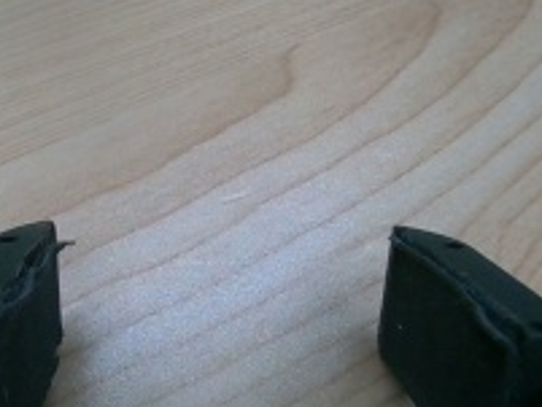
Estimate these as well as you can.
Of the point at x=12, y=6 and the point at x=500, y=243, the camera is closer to the point at x=500, y=243.
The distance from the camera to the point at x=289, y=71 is 153 millimetres.
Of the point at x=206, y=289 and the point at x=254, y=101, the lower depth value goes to the point at x=206, y=289.
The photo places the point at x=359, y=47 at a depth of 162 millimetres.
